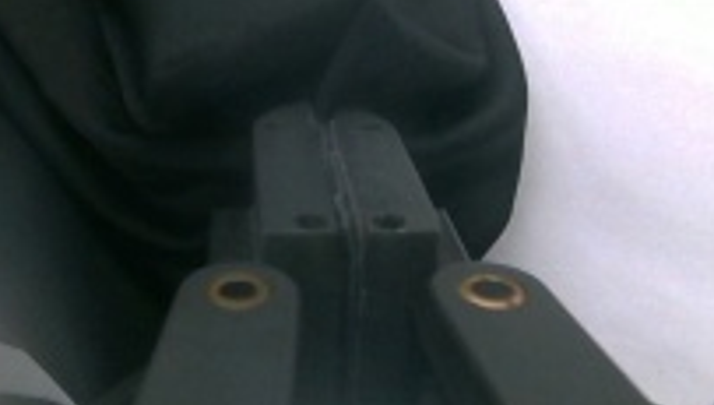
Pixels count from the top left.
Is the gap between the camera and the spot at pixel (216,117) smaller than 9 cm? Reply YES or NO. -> NO
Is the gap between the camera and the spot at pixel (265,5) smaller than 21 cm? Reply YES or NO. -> YES
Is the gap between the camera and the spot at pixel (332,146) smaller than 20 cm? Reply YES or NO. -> YES
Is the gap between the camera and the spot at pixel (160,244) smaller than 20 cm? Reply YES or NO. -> YES
